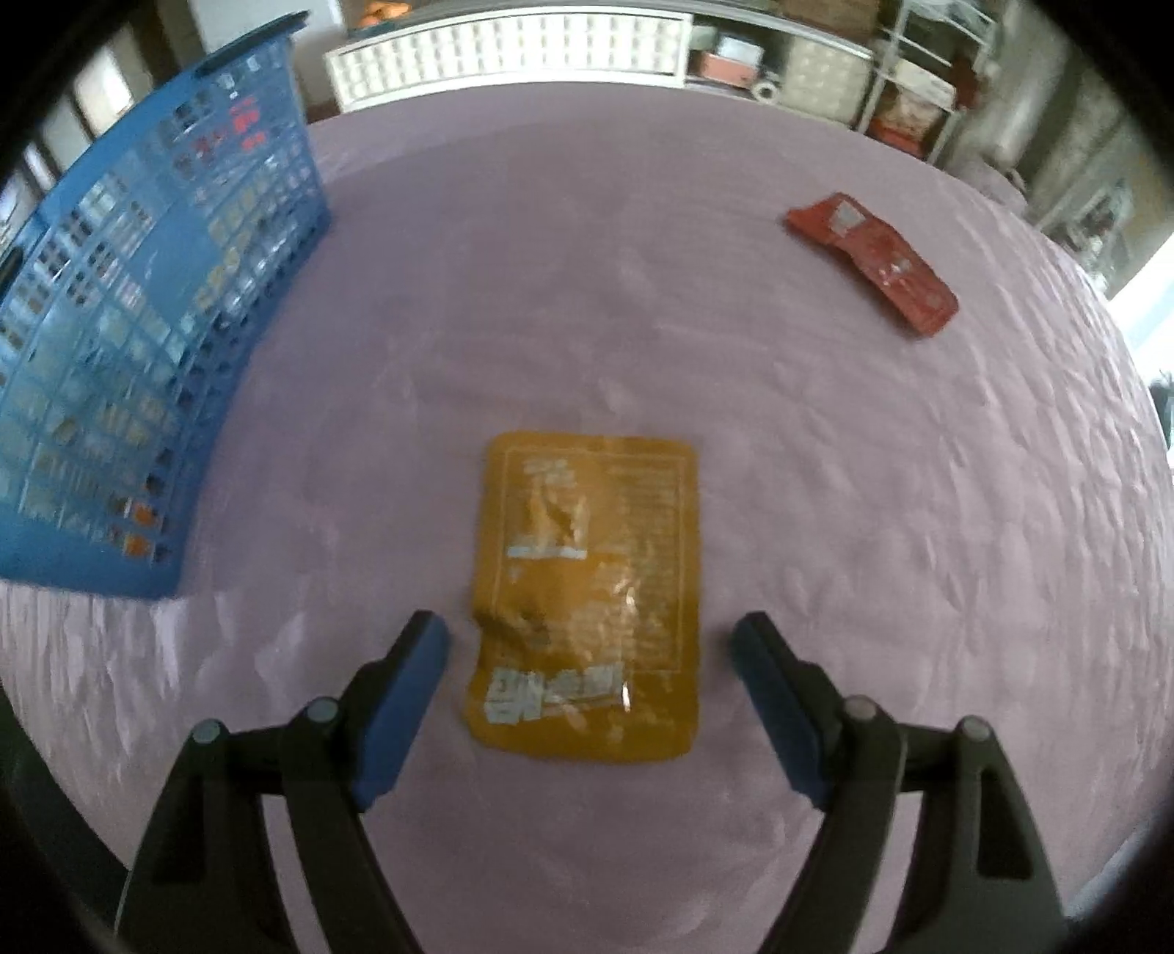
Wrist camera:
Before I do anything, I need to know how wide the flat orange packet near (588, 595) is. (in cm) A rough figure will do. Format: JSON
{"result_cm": 6}

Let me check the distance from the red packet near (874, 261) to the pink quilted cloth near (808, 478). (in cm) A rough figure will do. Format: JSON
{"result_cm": 13}

